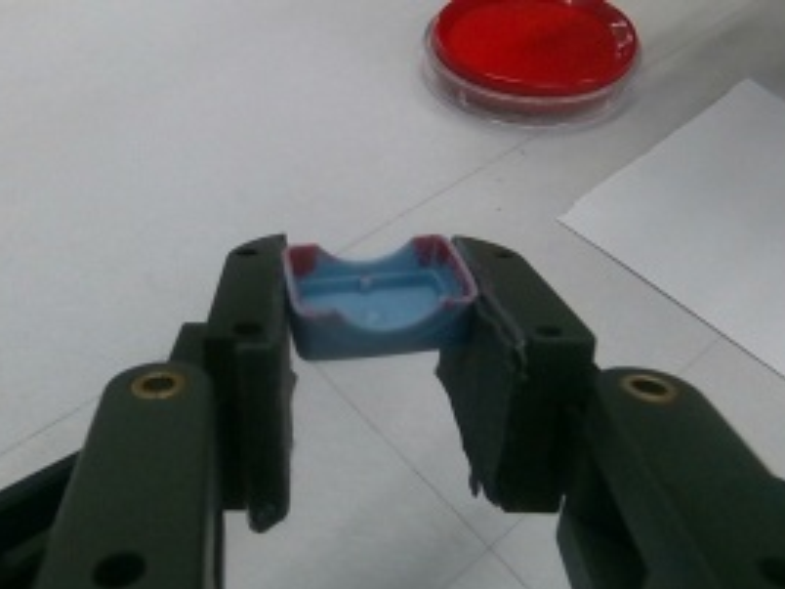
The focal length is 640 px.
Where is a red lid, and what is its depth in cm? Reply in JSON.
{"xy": [528, 48], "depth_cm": 23.7}
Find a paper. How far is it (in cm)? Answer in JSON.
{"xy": [765, 221], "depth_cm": 19.7}
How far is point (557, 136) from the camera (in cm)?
22.6
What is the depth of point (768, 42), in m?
0.256
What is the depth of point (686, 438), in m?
0.064
